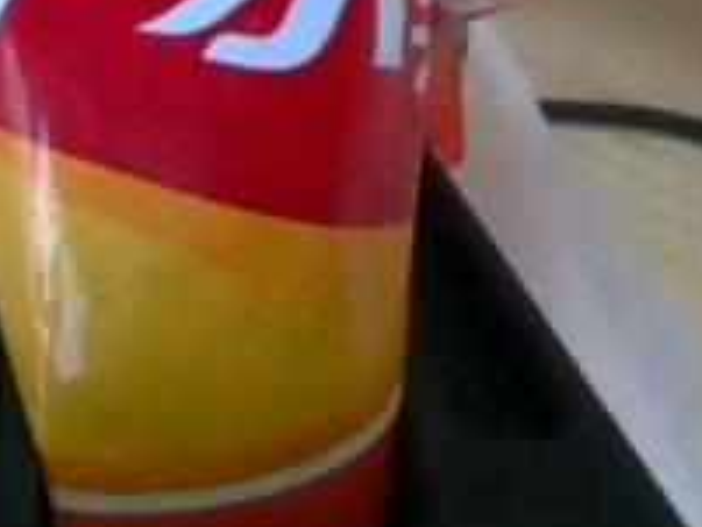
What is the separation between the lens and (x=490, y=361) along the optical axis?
0.088 metres

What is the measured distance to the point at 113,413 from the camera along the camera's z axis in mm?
69

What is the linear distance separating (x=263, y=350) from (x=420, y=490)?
0.61 inches

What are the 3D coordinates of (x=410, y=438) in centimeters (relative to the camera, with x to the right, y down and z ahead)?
(0.3, 1.2, 8.0)

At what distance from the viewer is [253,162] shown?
0.214 feet

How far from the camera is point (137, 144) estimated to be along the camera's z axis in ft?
0.209

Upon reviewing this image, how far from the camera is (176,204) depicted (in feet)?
0.213

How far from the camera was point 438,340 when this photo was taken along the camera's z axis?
8.7 centimetres

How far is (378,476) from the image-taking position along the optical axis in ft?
0.262

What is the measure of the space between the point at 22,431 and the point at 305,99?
0.092ft

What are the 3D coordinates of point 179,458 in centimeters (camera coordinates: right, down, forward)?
(-1.1, 1.2, 7.1)

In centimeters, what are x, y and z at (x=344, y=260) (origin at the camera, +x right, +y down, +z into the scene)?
(-0.1, 0.0, 7.0)

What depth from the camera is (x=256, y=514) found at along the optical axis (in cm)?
7.5

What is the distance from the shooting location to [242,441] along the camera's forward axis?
7.2 cm

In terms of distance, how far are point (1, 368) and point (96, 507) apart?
0.012 metres

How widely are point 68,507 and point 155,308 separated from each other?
1.5 centimetres
